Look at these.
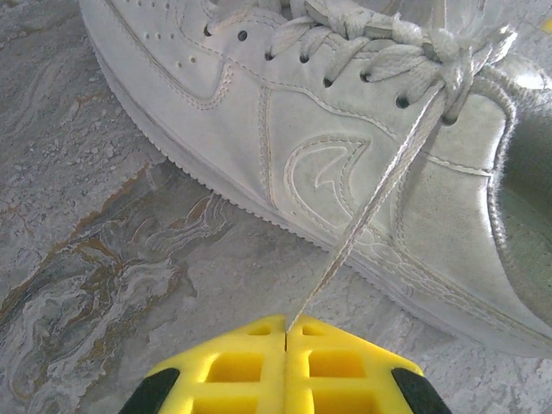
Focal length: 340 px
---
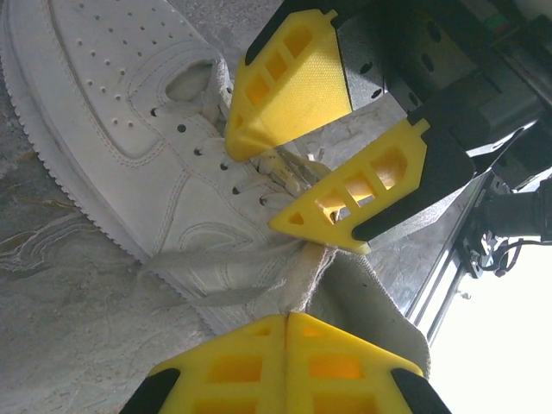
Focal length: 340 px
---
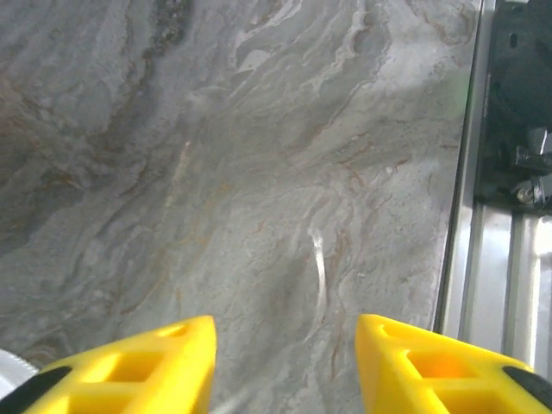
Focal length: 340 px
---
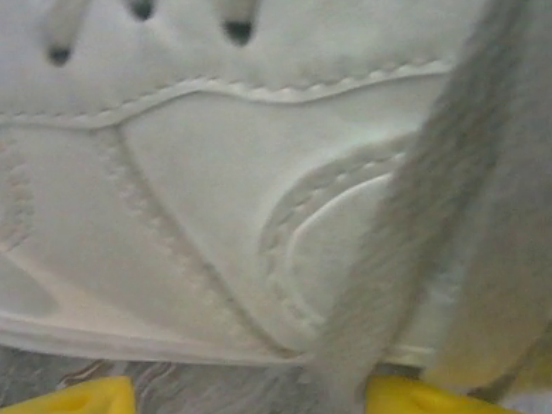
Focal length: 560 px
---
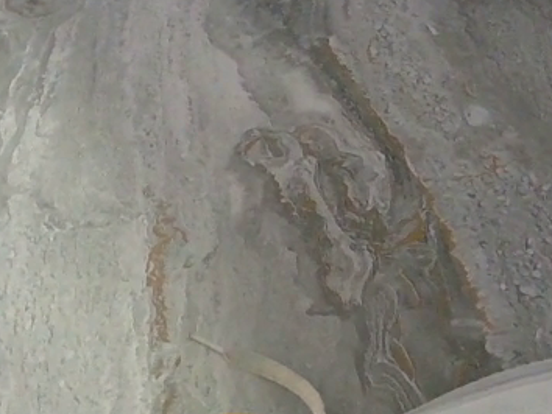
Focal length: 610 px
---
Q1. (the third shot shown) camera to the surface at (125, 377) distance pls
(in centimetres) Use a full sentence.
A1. From where the picture was taken, the surface at (125, 377) is about 7.3 cm away.

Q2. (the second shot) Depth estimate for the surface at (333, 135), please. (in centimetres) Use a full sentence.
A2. The distance between the camera and the surface at (333, 135) comes out to 31.3 cm.

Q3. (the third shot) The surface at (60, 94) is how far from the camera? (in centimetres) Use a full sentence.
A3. The picture puts the surface at (60, 94) at a depth of 35.0 cm.

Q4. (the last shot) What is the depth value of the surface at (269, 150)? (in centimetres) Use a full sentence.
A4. The surface at (269, 150) has a depth from the camera of 30.3 cm.

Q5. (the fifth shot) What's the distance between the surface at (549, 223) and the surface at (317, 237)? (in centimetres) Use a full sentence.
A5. The straight-line distance between the surface at (549, 223) and the surface at (317, 237) is 9.4 cm.

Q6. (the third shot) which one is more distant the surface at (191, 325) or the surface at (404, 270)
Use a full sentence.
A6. For the surface at (191, 325) versus the surface at (404, 270), the deeper object is the surface at (404, 270).

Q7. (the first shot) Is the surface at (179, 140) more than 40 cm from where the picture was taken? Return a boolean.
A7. False

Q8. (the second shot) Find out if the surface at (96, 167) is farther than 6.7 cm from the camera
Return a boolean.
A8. True

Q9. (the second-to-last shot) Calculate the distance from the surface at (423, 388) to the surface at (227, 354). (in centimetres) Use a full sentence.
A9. The actual distance between the surface at (423, 388) and the surface at (227, 354) is close to 3.2 cm.

